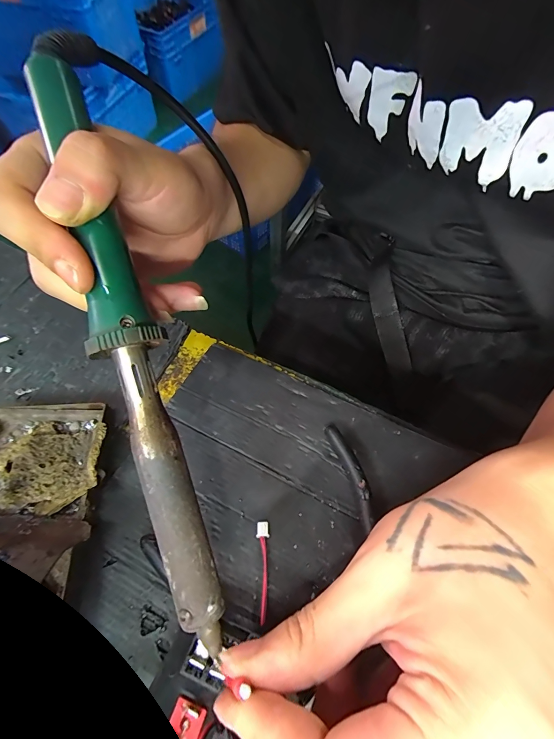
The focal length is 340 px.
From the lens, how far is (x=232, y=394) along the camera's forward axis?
9.36 inches

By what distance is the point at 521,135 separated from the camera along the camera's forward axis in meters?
0.196

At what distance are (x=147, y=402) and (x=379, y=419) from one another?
0.498 feet

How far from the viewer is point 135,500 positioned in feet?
0.679

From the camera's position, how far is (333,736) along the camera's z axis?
8.5 cm

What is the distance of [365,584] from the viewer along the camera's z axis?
11.2cm

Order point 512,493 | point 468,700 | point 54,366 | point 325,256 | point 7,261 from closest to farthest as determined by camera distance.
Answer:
point 468,700 < point 512,493 < point 54,366 < point 7,261 < point 325,256

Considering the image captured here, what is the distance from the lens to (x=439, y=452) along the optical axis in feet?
0.717

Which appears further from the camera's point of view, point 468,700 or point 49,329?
point 49,329

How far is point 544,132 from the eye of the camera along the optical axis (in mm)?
186

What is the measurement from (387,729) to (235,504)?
0.136 metres

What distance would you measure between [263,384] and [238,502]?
0.080m

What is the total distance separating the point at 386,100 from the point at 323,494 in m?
0.265

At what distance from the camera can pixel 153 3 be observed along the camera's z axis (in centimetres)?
152.8

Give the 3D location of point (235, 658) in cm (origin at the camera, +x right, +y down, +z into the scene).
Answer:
(-1.4, 9.5, 11.2)

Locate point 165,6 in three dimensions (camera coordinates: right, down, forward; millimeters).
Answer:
(-513, -1671, 1561)

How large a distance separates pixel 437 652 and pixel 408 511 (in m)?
0.044

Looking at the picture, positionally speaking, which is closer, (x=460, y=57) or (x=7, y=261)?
(x=460, y=57)

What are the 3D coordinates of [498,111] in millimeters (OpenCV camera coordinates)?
(126, -147, 193)

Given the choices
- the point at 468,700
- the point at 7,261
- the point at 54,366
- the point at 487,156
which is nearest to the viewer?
the point at 468,700

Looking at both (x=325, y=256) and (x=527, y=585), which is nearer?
(x=527, y=585)

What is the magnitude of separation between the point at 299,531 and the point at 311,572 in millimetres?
21

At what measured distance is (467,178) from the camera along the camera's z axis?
23.3 centimetres
